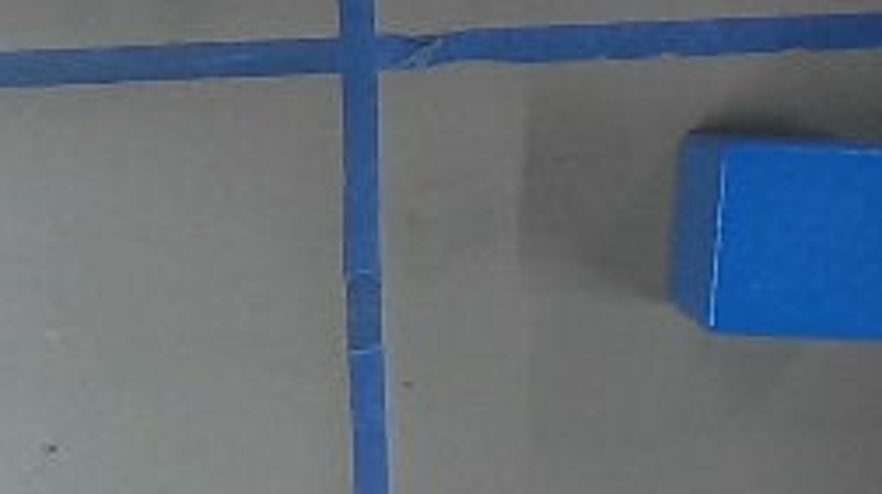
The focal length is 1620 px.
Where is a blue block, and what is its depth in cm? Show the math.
Pixel: (789, 225)
Endpoints: (783, 334), (798, 142)
Span in the image = sqrt((798 - 783)**2 + (334 - 142)**2) = 193 px
Real span ~ 4.9 cm
Distance = focal length * real span / span in the image = 1620 * 4.9 / 193 = 41.1 cm
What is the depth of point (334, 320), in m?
0.469
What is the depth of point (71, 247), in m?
0.464
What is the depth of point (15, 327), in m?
0.469
